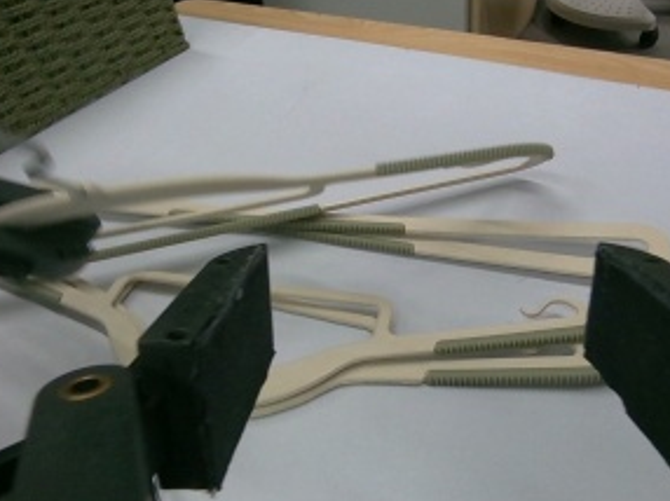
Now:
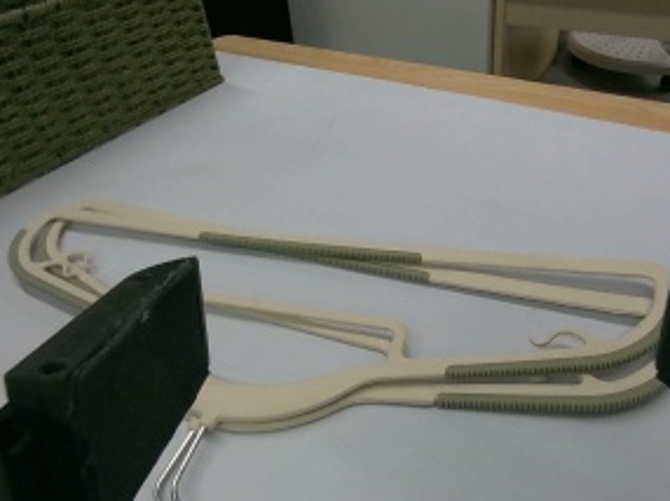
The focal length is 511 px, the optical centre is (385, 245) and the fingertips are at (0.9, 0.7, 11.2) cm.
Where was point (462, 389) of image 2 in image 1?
[452, 365]
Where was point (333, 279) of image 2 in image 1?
[313, 255]
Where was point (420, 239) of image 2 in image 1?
[404, 209]
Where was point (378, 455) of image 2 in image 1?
[367, 438]
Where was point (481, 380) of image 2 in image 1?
[471, 355]
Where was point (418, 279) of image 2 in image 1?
[402, 251]
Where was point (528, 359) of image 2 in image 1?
[519, 331]
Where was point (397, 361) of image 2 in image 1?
[383, 339]
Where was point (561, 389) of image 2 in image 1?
[553, 361]
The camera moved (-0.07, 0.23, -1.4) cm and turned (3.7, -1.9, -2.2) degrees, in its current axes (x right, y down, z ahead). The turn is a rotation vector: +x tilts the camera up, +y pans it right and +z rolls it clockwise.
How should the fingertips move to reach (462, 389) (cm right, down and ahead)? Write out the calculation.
Same point in image 1: (452, 365)
Lens distortion: small
With the camera's turn undone = (452, 365) rotated by (-3.7, 1.9, 2.2) degrees = (465, 404)
Disparity in y = 404 - 389 = 15 px
Pixels from centre = 404 - 245 = 159 px
Depth = (focal length * move down - pixels from centre * move ahead) / disparity = (511 * 0.23 - 159 * (-1.4)) / 15 = (117.53 - (-222.6)) / 15 = 340.13 / 15 = 22.7 cm
Right of the camera = (x - centre x) * depth / focal length = (462 - 385) * 22.7 / 511 = 3.4 cm
Down from the camera = (y - centre y) * depth / focal length = (389 - 245) * 22.7 / 511 = 6.4 cm
From the fingertips = (right, down, depth) - fingertips = (3.4, 6.4, 22.7) - (0.9, 0.7, 11.2) = (2.5, 5.7, 11.5) cm
Between the fingers? no
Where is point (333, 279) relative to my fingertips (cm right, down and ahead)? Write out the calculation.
Same point in image 1: (313, 255)
Lens distortion: small
With the camera's turn undone = (313, 255) rotated by (-3.7, 1.9, 2.2) degrees = (329, 286)
Disparity in y = 286 - 279 = 7 px, too small to triangulate
Estimated depth ≈ 30.2 cm
Right of the camera = (x - centre x) * depth / focal length = (333 - 385) * 30.2 / 511 = -3.1 cm
Down from the camera = (y - centre y) * depth / focal length = (279 - 245) * 30.2 / 511 = 2.0 cm
From the fingertips = (right, down, depth) - fingertips = (-3.1, 2.0, 30.2) - (0.9, 0.7, 11.2) = (-4.0, 1.3, 19.0) cm
Between the fingers? no
